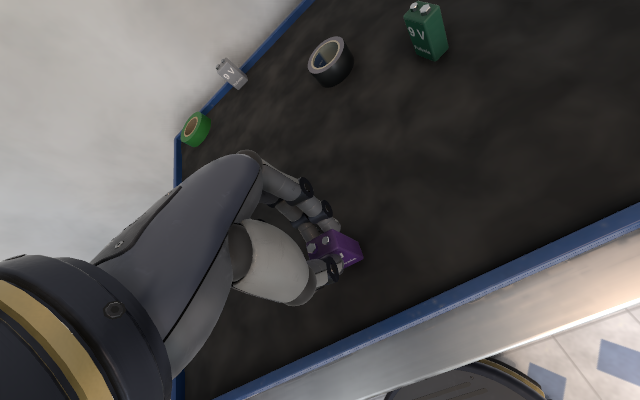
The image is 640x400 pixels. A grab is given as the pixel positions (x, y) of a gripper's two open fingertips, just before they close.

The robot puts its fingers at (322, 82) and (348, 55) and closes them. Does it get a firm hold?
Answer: No

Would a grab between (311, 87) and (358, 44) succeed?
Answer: Yes

